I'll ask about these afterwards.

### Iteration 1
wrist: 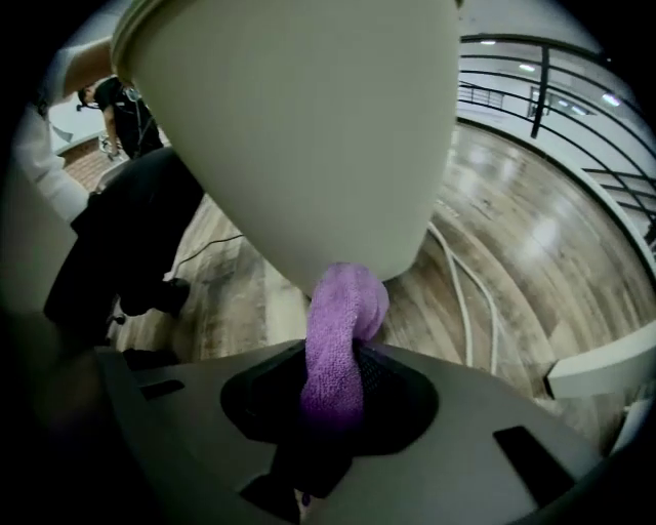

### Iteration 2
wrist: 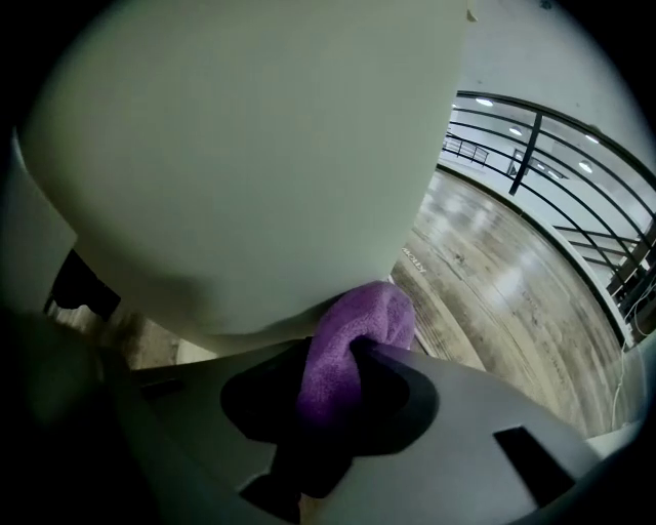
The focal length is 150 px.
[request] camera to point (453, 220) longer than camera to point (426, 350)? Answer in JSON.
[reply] {"answer": true}
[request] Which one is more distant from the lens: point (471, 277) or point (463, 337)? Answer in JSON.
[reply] {"answer": "point (471, 277)"}
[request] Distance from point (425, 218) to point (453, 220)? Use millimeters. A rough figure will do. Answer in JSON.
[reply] {"answer_mm": 151}
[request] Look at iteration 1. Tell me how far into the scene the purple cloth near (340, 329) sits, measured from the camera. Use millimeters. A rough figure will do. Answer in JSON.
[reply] {"answer_mm": 87}
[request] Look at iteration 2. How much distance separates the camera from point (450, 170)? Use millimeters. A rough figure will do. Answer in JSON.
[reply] {"answer_mm": 1311}
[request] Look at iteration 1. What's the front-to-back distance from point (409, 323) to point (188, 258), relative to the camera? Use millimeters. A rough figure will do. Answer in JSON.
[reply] {"answer_mm": 300}
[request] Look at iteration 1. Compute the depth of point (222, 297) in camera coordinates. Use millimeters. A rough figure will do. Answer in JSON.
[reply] {"answer_mm": 348}
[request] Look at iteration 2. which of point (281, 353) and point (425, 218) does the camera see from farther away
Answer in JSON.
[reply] {"answer": "point (425, 218)"}
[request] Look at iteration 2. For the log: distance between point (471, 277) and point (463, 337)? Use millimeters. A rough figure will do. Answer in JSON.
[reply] {"answer_mm": 179}
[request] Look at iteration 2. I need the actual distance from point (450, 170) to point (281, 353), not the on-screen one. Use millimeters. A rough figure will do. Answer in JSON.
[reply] {"answer_mm": 2148}
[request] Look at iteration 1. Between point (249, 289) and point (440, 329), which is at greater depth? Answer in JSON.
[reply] {"answer": "point (249, 289)"}
